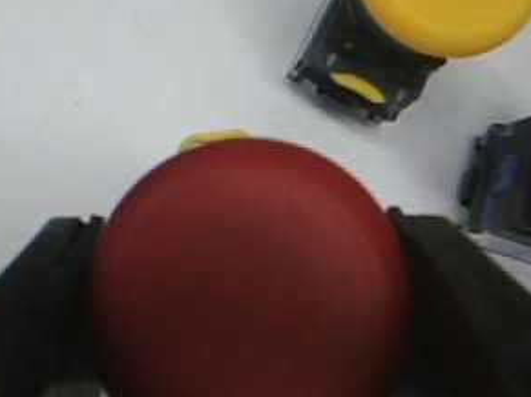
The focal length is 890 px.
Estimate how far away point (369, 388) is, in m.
0.104
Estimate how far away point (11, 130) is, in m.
0.229
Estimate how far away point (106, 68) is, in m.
0.237
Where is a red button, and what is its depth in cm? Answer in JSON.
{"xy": [249, 288], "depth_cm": 10.5}
